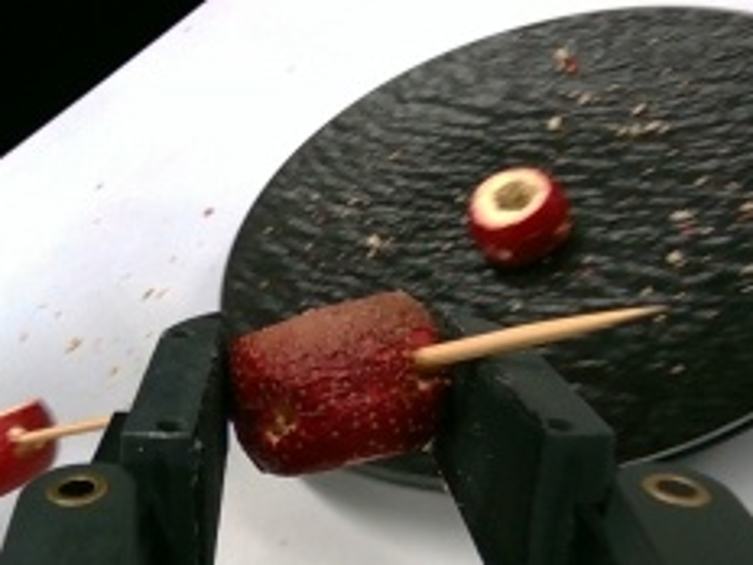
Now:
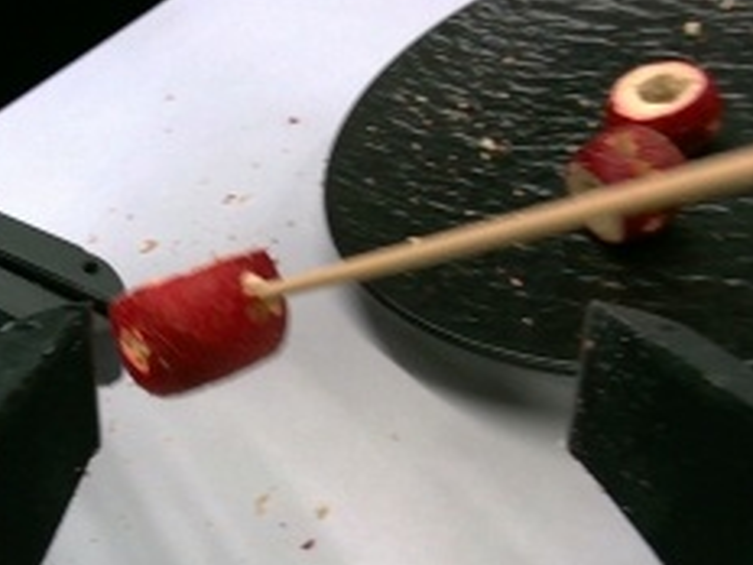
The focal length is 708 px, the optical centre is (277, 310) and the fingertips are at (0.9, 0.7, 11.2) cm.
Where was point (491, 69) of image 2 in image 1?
[380, 164]
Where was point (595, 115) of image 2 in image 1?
[469, 211]
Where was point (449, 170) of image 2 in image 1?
[338, 269]
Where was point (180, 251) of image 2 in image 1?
[101, 349]
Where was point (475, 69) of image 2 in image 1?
[365, 164]
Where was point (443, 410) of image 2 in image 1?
[322, 514]
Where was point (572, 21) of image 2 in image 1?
[452, 114]
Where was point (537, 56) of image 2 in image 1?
[420, 150]
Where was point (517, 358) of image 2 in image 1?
[385, 475]
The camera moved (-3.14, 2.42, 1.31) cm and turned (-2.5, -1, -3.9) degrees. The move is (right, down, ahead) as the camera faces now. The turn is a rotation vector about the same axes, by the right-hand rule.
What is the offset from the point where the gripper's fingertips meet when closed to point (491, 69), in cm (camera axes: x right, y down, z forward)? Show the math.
Match in image 1: (380, 164)
Lens distortion: small
Corrected for the turn = (380, 164) rotated by (2.5, 1, 3.9) degrees = (405, 139)
Shift in x = 405 − 491 = -86 px
Pixels from centre = 405 − 277 = 128 px
Depth = (focal length × move right − pixels from centre × move ahead) / shift = (708 × (-3.14) − 128 × 1.31) / (-86) = (-2223.12 − 167.68) / (-86) = -2390.8 / (-86) = 27.8 cm
Right of the camera = (x − centre x) × depth / focal length = (491 − 277) × 27.8 / 708 = 8.4 cm
Down from the camera = (y − centre y) × depth / focal length = (69 − 310) × 27.8 / 708 = -9.5 cm
Offset = (right, down, depth) − fingertips = (8.4, -9.5, 27.8) − (0.9, 0.7, 11.2) = (7.5, -10.2, 16.6) cm
If I closed now, would that point be between the fingertips? no
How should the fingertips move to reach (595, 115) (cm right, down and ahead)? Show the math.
Match in image 1: (469, 211)
Lens distortion: small
Corrected for the turn = (469, 211) rotated by (2.5, 1, 3.9) degrees = (491, 193)
Shift in x = 491 − 595 = -104 px
Pixels from centre = 491 − 277 = 214 px
Depth = (focal length × move right − pixels from centre × move ahead) / shift = (708 × (-3.14) − 214 × 1.31) / (-104) = (-2223.12 − 280.34) / (-104) = -2503.46 / (-104) = 24.1 cm
Right of the camera = (x − centre x) × depth / focal length = (595 − 277) × 24.1 / 708 = 10.8 cm
Down from the camera = (y − centre y) × depth / focal length = (115 − 310) × 24.1 / 708 = -6.6 cm
Offset = (right, down, depth) − fingertips = (10.8, -6.6, 24.1) − (0.9, 0.7, 11.2) = (9.9, -7.3, 12.9) cm
If I closed now, would that point be between the fingertips? no
